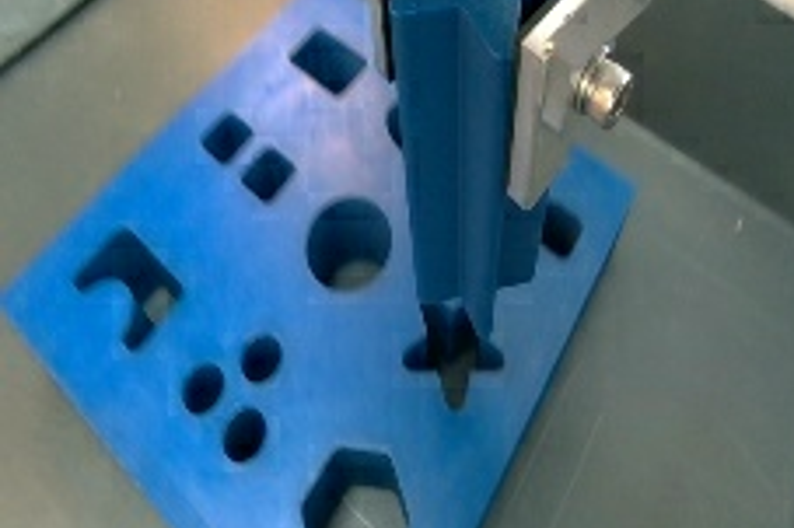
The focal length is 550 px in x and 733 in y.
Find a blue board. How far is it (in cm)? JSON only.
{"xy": [236, 316], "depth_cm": 25.4}
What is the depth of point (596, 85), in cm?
9.9
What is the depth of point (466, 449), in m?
0.231
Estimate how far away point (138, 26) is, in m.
0.410
